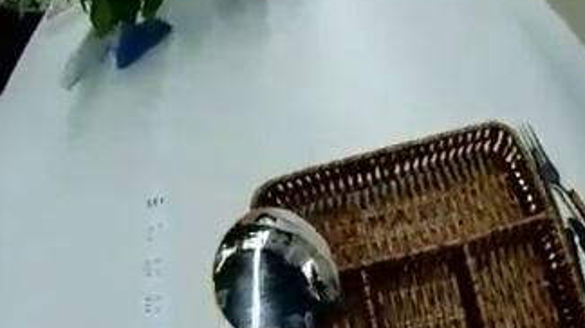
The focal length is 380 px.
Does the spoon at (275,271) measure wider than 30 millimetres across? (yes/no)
yes
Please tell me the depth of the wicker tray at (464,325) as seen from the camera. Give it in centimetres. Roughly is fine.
about 28 centimetres
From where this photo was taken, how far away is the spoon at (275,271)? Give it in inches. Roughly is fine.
about 5 inches
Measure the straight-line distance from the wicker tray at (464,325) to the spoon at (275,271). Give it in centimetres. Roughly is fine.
about 23 centimetres
